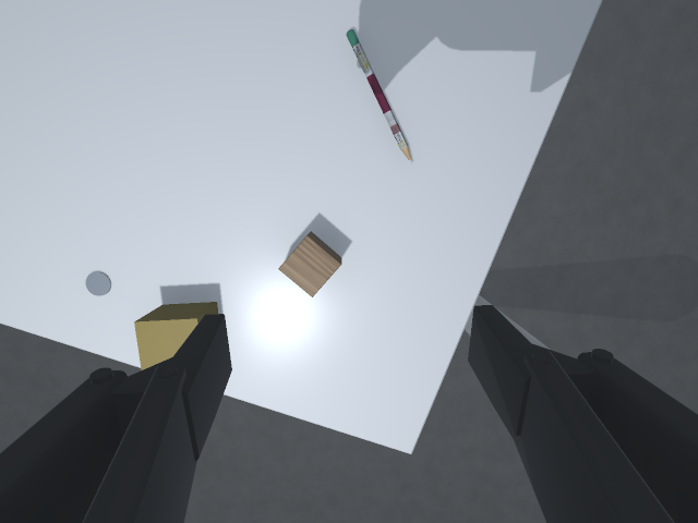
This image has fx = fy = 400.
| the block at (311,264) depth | 329 mm |
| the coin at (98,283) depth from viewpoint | 366 mm |
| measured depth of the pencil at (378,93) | 335 mm |
